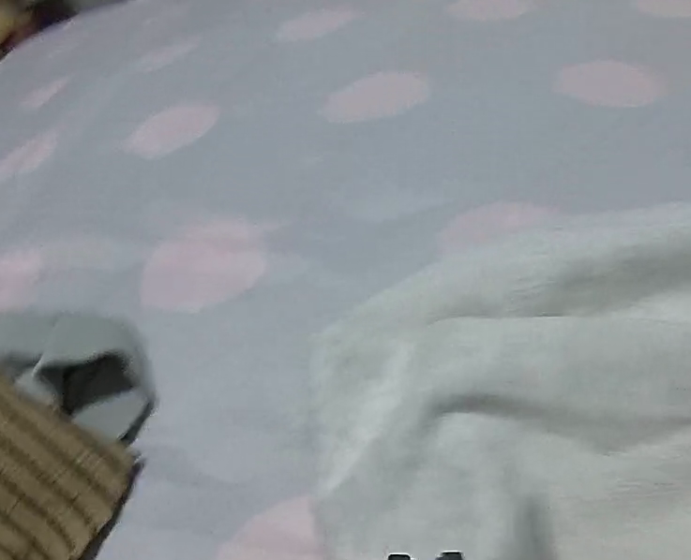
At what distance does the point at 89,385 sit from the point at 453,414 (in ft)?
0.502

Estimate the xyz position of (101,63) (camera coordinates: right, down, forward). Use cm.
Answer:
(-25.1, -22.8, 65.9)

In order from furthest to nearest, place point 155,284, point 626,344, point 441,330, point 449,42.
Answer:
point 449,42 → point 155,284 → point 441,330 → point 626,344

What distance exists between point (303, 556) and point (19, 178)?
0.408 metres

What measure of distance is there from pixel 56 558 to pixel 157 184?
24.6cm

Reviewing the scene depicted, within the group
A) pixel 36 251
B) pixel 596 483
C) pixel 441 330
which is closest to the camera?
pixel 596 483

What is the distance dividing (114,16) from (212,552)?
801mm

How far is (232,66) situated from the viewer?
532 mm

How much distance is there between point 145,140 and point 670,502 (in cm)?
40.9

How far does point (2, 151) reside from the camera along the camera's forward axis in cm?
55.2

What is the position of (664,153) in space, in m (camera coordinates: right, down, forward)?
(0.159, -0.070, 0.324)

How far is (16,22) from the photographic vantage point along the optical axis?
5.212ft

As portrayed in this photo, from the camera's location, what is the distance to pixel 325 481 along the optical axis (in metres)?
0.208

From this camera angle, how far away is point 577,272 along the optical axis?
0.227 metres

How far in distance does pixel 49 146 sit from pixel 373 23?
275 millimetres

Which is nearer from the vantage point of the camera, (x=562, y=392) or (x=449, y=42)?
(x=562, y=392)

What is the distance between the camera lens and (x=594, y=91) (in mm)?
385

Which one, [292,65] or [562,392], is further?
[292,65]

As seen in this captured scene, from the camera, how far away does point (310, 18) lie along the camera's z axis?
1.918 feet

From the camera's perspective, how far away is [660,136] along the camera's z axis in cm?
33.5

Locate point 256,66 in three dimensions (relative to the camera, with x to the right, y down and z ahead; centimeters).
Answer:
(-7.1, -16.6, 51.8)

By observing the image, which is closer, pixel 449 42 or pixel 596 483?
pixel 596 483

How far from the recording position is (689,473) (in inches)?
6.09
